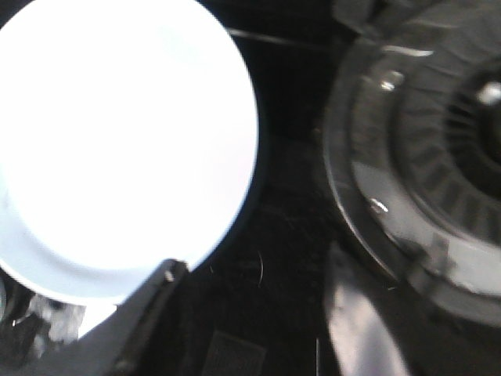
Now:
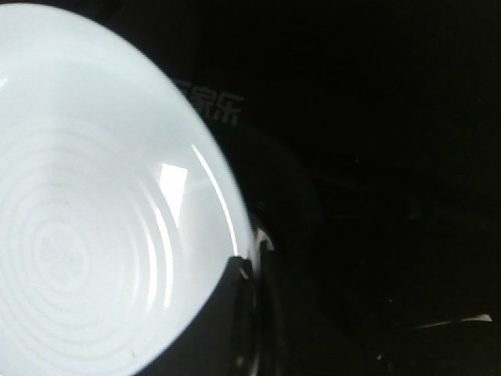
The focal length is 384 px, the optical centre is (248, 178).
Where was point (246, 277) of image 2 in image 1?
on the gripper
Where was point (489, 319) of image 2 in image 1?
out of view
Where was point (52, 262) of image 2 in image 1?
out of view
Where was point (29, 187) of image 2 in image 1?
out of view
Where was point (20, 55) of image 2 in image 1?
out of view
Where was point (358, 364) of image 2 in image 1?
on the gripper
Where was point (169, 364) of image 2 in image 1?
on the gripper
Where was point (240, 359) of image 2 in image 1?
on the gripper
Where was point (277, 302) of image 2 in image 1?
on the gripper
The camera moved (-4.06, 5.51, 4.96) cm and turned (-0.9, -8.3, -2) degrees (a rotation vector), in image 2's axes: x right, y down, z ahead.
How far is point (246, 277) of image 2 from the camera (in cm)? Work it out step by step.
Match in image 1: it moves with the camera, so can't triangulate
Estimated depth ≈ 9.6 cm
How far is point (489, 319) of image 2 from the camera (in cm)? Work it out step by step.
Match in image 1: out of view, so can't triangulate
Estimated depth ≈ 15.1 cm
